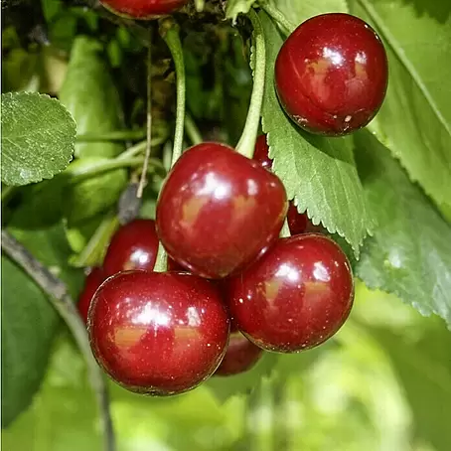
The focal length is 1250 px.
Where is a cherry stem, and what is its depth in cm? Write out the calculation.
Position in the image: (180, 114)
Opposite edges: (166, 269), (172, 19)
Apparent span = sqrt((172 - 166)^2 + (269 - 19)^2) = 250 px
Real span ≈ 4.0 cm
Depth = focal length * real span / apparent span = 1250 * 4.0 / 250 = 20.0 cm
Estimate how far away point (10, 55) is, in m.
0.24
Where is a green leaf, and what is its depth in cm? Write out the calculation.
Position in the image: (314, 164)
Opposite edges: (260, 13), (358, 253)
Apparent span = sqrt((358 - 260)^2 + (253 - 13)^2) = 259 px
Real span ≈ 4.0 cm
Depth = focal length * real span / apparent span = 1250 * 4.0 / 259 = 19.3 cm
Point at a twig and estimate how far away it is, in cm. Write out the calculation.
Position in the image: (148, 121)
Opposite edges: (140, 197), (152, 28)
Apparent span = sqrt((152 - 140)^2 + (197 - 28)^2) = 169 px
Real span ≈ 2.9 cm
Depth = focal length * real span / apparent span = 1250 * 2.9 / 169 = 21.4 cm
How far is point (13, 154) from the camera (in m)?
0.18
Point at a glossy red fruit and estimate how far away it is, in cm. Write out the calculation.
Position in the image: (158, 331)
Opposite edges: (88, 322), (227, 339)
Apparent span = sqrt((227 - 88)^2 + (339 - 322)^2) = 140 px
Real span ≈ 2.0 cm
Depth = focal length * real span / apparent span = 1250 * 2.0 / 140 = 17.9 cm
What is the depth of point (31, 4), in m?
0.23
